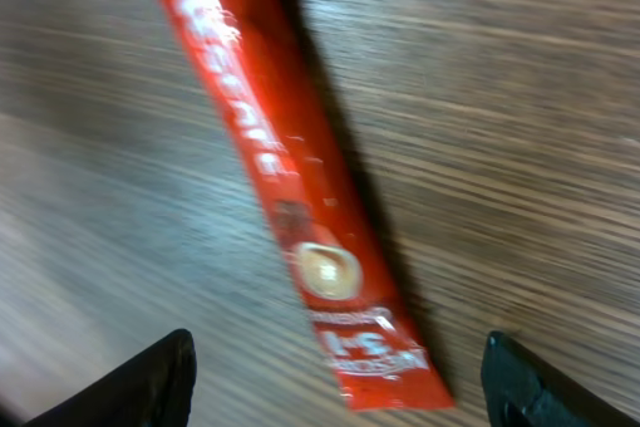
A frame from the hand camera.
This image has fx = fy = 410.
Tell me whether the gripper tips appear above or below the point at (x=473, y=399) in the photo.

In the photo, the gripper tips are above the point at (x=473, y=399).

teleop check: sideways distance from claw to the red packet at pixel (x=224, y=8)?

My estimate is 23 mm left.

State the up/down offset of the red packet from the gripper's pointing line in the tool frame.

Jog 72 mm up.

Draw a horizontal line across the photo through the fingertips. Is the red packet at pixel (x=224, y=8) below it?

No.

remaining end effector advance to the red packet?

Still 18 mm.

